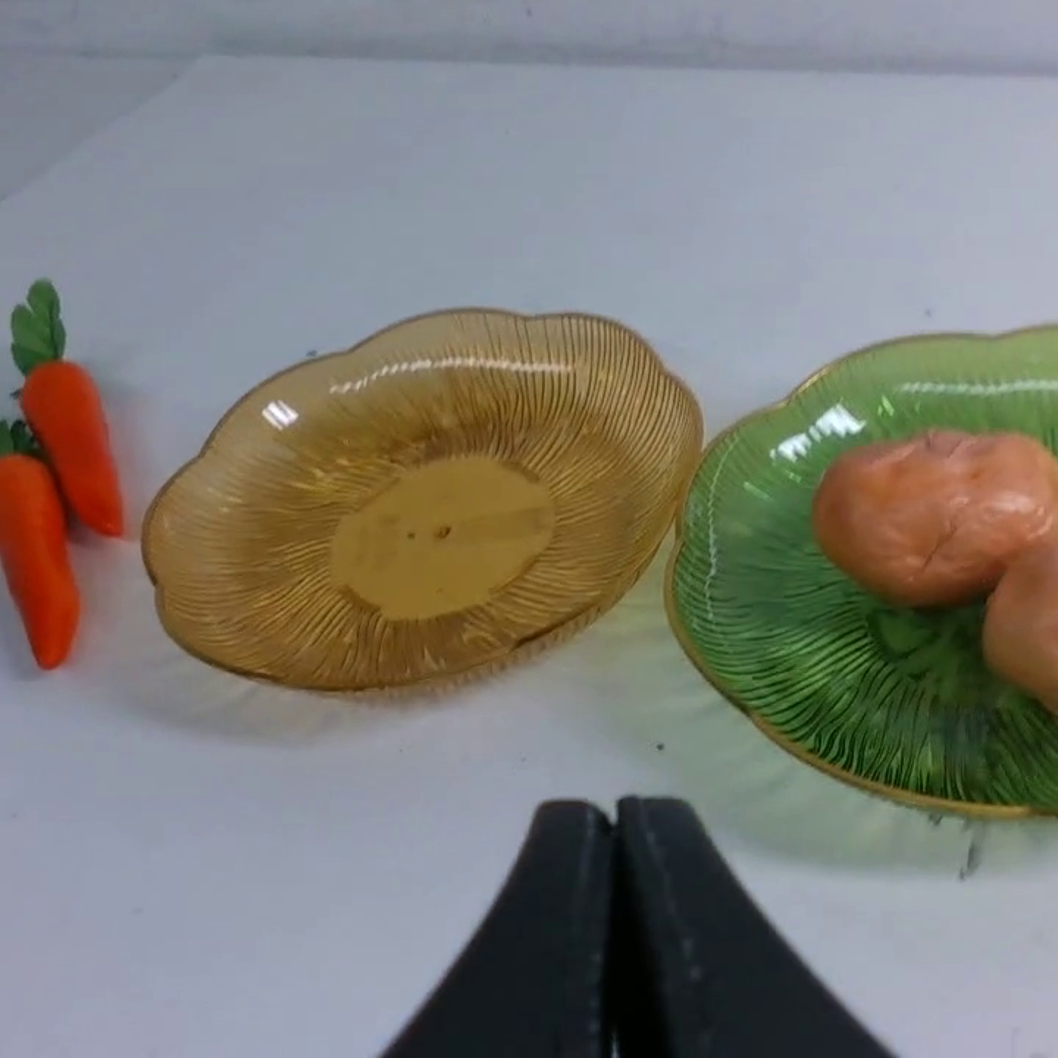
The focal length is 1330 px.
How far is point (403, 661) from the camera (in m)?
0.523
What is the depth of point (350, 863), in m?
0.485
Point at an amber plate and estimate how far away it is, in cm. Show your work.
Pixel: (413, 516)
Edges: (159, 616), (691, 395)
Apparent size = sqrt((691 - 159)^2 + (616 - 395)^2) = 576 px
True size ≈ 23.7 cm
Depth = focal length * true size / apparent size = 1330 * 23.7 / 576 = 54.7 cm
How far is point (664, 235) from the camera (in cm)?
76.0
